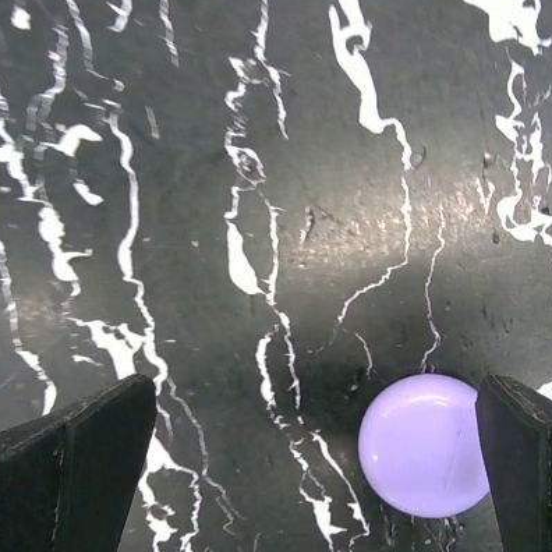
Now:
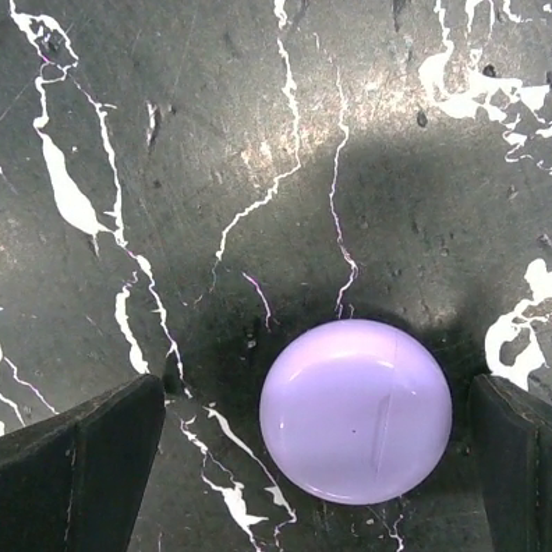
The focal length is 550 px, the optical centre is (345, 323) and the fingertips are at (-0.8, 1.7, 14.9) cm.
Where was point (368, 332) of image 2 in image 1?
[446, 384]
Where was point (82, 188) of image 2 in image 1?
[250, 262]
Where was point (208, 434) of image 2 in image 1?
[310, 454]
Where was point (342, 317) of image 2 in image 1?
[425, 372]
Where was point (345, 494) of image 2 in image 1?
[418, 506]
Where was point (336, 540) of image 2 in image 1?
out of view
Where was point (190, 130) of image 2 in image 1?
[333, 230]
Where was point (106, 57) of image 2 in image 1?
[284, 178]
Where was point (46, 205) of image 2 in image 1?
[222, 271]
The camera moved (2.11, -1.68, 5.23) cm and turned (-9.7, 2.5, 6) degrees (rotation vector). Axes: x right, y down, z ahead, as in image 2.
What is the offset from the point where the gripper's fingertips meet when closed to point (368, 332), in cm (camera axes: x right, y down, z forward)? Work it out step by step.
Same point in image 1: (446, 384)
Lens distortion: small
With the camera's turn undone = (446, 384) rotated by (9.7, -2.5, -6) degrees = (422, 281)
Disparity in x = 422 - 368 = 54 px
Pixels from centre = 422 - 345 = 77 px
Depth = (focal length × move right - pixels from centre × move ahead) / disparity = (550 × 2.11 - 77 × 5.23) / 54 = (1160.5 - 402.71) / 54 = 757.79 / 54 = 14.0 cm
Right of the camera = (x - centre x) × depth / focal length = (368 - 345) × 14.0 / 550 = 0.6 cm
Down from the camera = (y - centre y) × depth / focal length = (332 - 323) × 14.0 / 550 = 0.2 cm
From the fingertips = (right, down, depth) - fingertips = (0.6, 0.2, 14.0) - (-0.8, 1.7, 14.9) = (1.4, -1.5, -0.9) cm
Would closing now pinch that exact spot? maybe
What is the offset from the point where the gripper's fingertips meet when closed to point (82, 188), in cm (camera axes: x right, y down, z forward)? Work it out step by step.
Same point in image 1: (250, 262)
Lens distortion: small
With the camera's turn undone = (250, 262) rotated by (9.7, -2.5, -6) degrees = (210, 176)
Disparity in x = 210 - 82 = 128 px
Pixels from centre = 210 - 345 = -135 px
Depth = (focal length × move right - pixels from centre × move ahead) / disparity = (550 × 2.11 - (-135) × 5.23) / 128 = (1160.5 - (-706.05)) / 128 = 1866.55 / 128 = 14.6 cm
Right of the camera = (x - centre x) × depth / focal length = (82 - 345) × 14.6 / 550 = -7.0 cm
Down from the camera = (y - centre y) × depth / focal length = (188 - 323) × 14.6 / 550 = -3.6 cm
From the fingertips = (right, down, depth) - fingertips = (-7.0, -3.6, 14.6) - (-0.8, 1.7, 14.9) = (-6.2, -5.3, -0.3) cm
Would closing now pinch that exact spot? no
